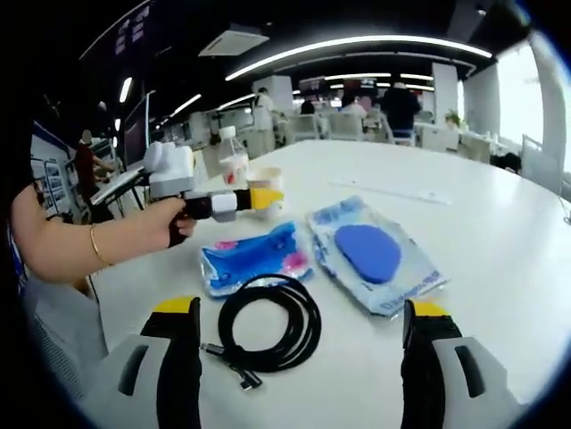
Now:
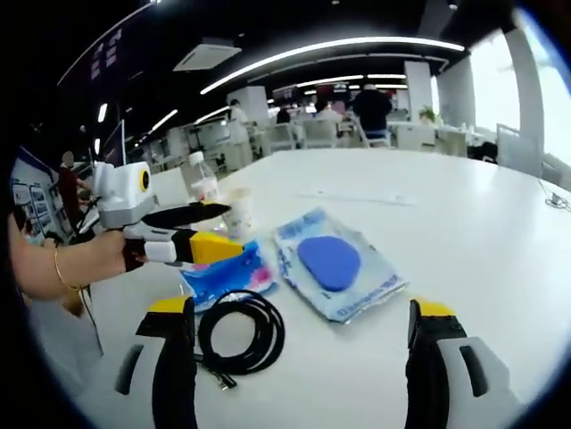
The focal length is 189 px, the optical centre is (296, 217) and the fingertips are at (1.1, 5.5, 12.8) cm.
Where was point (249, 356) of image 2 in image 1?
[279, 351]
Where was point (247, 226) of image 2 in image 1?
[278, 208]
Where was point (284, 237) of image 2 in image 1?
[319, 222]
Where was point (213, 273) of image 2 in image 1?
[239, 254]
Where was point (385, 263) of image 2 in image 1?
[425, 257]
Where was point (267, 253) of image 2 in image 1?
[301, 237]
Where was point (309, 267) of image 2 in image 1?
[347, 256]
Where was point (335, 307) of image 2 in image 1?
[378, 299]
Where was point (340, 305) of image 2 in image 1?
[383, 298]
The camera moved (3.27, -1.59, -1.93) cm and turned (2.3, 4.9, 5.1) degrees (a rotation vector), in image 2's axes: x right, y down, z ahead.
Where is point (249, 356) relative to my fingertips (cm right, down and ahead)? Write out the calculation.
Match in image 1: (279, 351)
Lens distortion: too large to triangulate
Estimated depth ~ 15.0 cm
Right of the camera ~ -4.8 cm
Down from the camera ~ 14.1 cm
From the fingertips = (right, down, depth) - fingertips = (-4.8, 14.1, 15.0) - (1.1, 5.5, 12.8) = (-5.9, 8.6, 2.2) cm
Would closing now pinch that exact spot? no
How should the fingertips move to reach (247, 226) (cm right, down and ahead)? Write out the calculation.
Match in image 1: (278, 208)
Lens distortion: too large to triangulate
Estimated depth ~ 35.5 cm
Right of the camera ~ -9.5 cm
Down from the camera ~ 1.7 cm
From the fingertips = (right, down, depth) - fingertips = (-9.5, 1.7, 35.5) - (1.1, 5.5, 12.8) = (-10.6, -3.8, 22.7) cm
Would closing now pinch that exact spot? no
